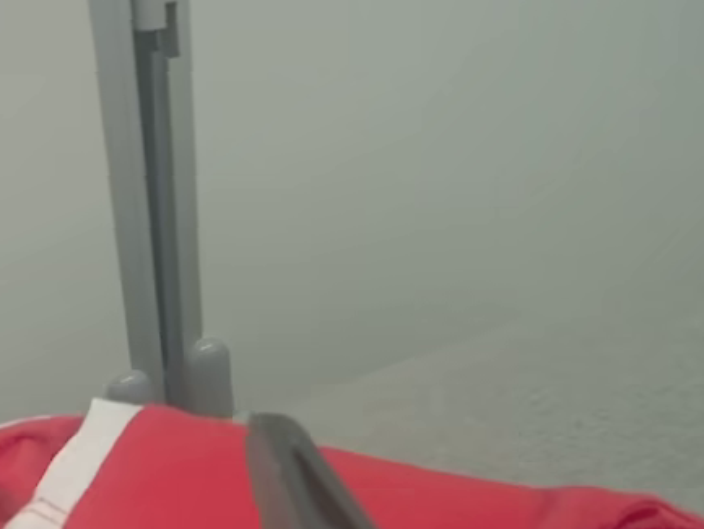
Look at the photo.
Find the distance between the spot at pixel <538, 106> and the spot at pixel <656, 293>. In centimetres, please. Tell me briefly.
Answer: Approximately 33.8 centimeters.
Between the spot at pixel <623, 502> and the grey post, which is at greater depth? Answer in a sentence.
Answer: The grey post is the more distant one.
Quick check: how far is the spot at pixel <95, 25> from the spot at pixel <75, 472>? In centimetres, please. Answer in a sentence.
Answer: My estimate is 36.0 centimeters.
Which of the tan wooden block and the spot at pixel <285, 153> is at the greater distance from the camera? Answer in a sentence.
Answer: No tan wooden block in view, so I can't say.
